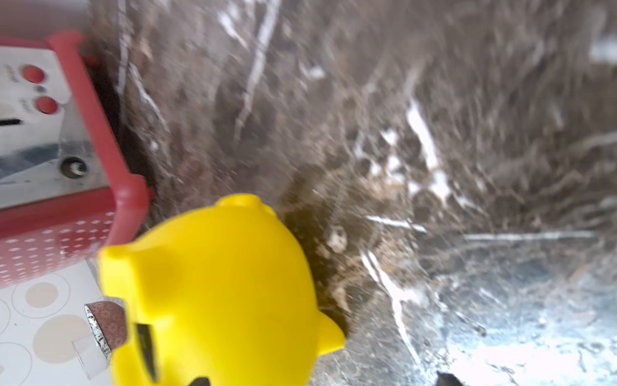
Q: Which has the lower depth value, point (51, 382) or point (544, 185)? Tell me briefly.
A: Going with point (544, 185).
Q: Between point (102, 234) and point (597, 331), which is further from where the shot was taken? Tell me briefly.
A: That's point (102, 234).
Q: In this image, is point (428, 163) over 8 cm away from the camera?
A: Yes
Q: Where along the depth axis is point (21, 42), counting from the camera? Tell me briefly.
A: Looks like 29.4 cm.
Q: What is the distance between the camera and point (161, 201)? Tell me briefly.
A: Point (161, 201) sits about 33.0 cm away.
